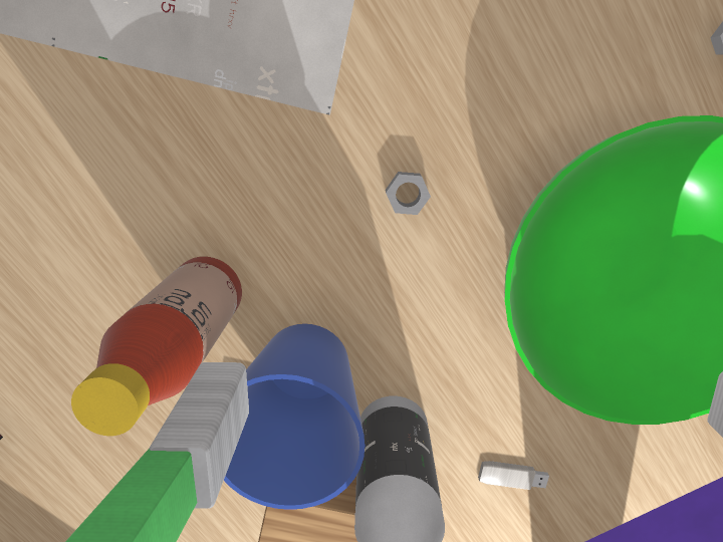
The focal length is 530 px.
What distance is the bowl at (626, 275) from the camera at (m)? About 0.372 meters
Say whether the cup at (298, 423) is located less than 0.9 meters from the camera that shot this. Write 1 for yes and 0 for no. 1
How far do you reckon the nut at (414, 205) is from the bowl at (626, 275) (m)? About 0.159 meters
Is it more than 0.2 meters from the camera to the bottle at (158, 345)? Write 1 for yes and 0 for no. 1
